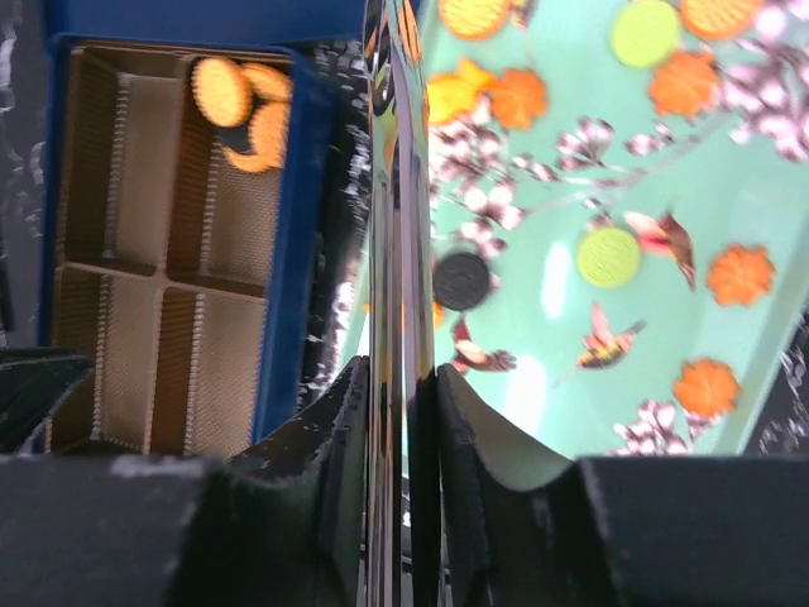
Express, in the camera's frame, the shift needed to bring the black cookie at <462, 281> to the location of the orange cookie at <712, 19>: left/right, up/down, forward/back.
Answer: Right: 16.1 cm, up: 17.1 cm, back: 5.5 cm
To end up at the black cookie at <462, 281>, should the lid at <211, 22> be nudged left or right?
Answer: Right
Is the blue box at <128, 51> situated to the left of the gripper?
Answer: Yes
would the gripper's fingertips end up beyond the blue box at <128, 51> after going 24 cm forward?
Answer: No
